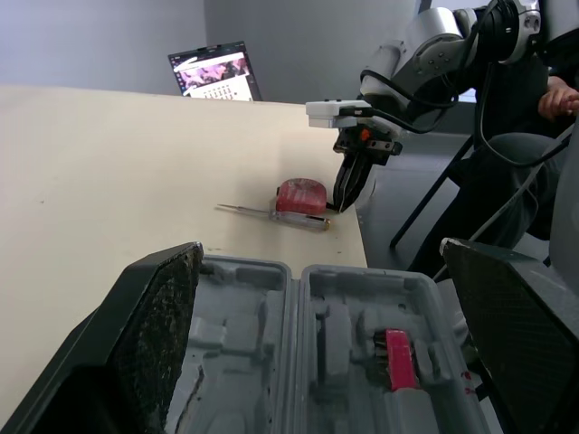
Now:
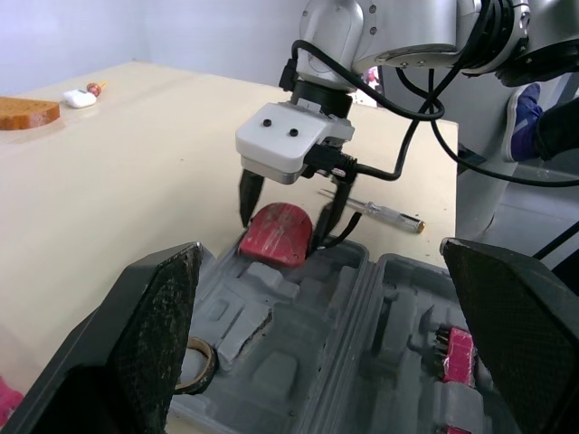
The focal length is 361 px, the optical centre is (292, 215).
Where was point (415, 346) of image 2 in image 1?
[357, 360]
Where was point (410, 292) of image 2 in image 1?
[338, 301]
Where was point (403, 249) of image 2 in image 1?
[319, 253]
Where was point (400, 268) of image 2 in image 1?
[323, 277]
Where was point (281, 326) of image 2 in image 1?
[217, 382]
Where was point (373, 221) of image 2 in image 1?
[283, 230]
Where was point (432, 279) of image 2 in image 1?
[357, 282]
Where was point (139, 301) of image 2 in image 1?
on the gripper
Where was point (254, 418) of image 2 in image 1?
out of view
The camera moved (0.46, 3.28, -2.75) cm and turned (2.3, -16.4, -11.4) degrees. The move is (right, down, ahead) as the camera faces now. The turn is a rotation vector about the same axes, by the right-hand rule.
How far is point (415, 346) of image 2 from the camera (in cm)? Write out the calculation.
Same point in image 1: (357, 360)
Lens distortion: small
Without the rotation = (357, 360) rotated by (-2.3, 16.4, 11.4) degrees = (438, 413)
Shift in y = 413 - 346 = 67 px
Pixels from centre = 413 - 215 = 198 px
Depth = (focal length × move down - pixels from centre × move ahead) / shift = (361 × 3.28 - 198 × (-2.75)) / 67 = (1184.08 - (-544.5)) / 67 = 1728.58 / 67 = 25.8 cm
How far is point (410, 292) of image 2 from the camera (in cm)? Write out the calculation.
Same point in image 1: (338, 301)
Lens distortion: small
Without the rotation = (338, 301) rotated by (-2.3, 16.4, 11.4) degrees = (429, 343)
Shift in y = 343 - 292 = 51 px
Pixels from centre = 343 - 215 = 128 px
Depth = (focal length × move down - pixels from centre × move ahead) / shift = (361 × 3.28 - 128 × (-2.75)) / 51 = (1184.08 - (-352)) / 51 = 1536.08 / 51 = 30.1 cm
